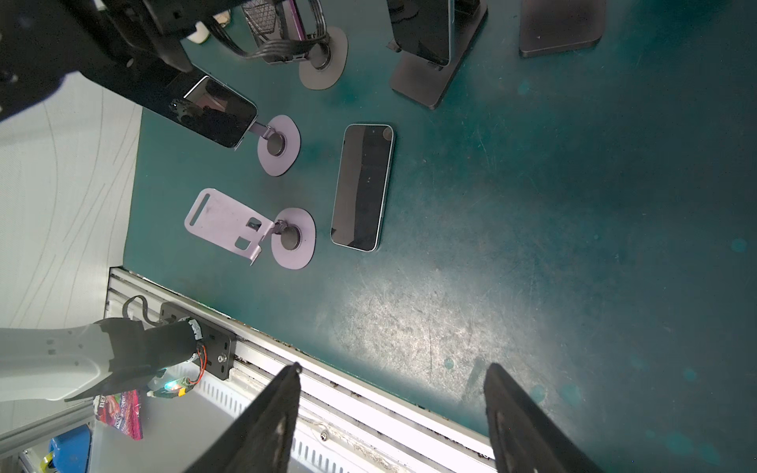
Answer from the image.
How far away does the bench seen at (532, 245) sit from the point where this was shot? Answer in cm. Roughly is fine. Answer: ~26cm
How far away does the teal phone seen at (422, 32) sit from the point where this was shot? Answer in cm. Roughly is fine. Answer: ~25cm
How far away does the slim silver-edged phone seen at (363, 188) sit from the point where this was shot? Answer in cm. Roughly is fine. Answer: ~34cm
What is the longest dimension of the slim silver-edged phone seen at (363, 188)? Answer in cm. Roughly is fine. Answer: ~15cm
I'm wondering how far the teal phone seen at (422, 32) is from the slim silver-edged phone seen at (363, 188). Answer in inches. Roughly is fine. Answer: ~6in
